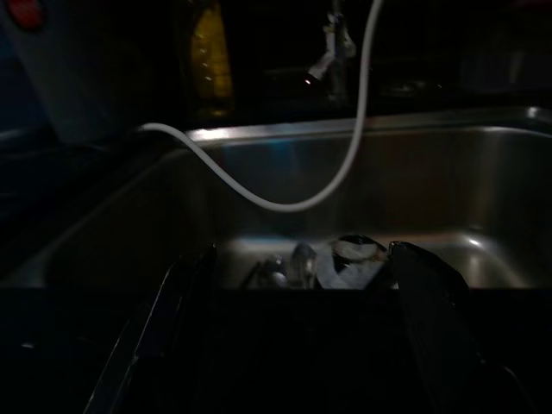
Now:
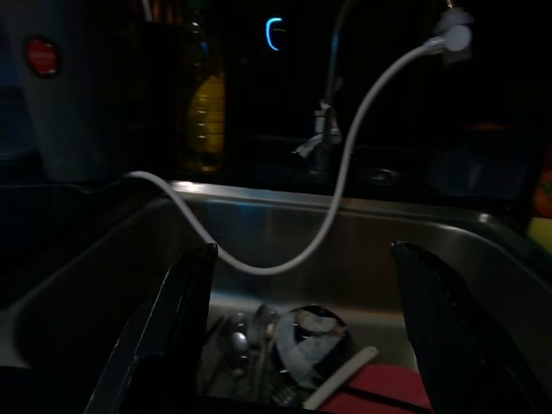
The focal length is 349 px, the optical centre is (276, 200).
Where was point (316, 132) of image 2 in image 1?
[328, 49]
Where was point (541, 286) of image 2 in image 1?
out of view
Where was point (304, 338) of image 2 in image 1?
[345, 266]
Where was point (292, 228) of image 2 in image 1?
[317, 158]
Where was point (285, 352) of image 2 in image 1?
[327, 283]
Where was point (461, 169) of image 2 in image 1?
[500, 61]
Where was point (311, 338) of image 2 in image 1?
[353, 265]
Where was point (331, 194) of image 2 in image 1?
[354, 116]
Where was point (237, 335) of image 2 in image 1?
[277, 274]
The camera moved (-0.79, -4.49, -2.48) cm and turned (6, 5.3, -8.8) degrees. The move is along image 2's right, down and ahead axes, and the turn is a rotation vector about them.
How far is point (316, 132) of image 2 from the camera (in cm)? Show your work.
Match in image 1: (328, 49)
Lens distortion: small
Without the rotation = (328, 49) rotated by (-6, -5.3, 8.8) degrees = (313, 99)
Shift in y = 99 - 132 = -33 px
Pixels from centre = 99 - 200 = -101 px
Depth = (focal length · move down - pixels from centre · move ahead) / shift = (349 · (-4.49) - (-101) · (-2.48)) / (-33) = (-1567.01 - 250.48) / (-33) = -1817.49 / (-33) = 55.1 cm
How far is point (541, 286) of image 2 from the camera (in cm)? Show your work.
Match in image 1: out of view, so can't triangulate
Depth by eye ≈ 39.5 cm
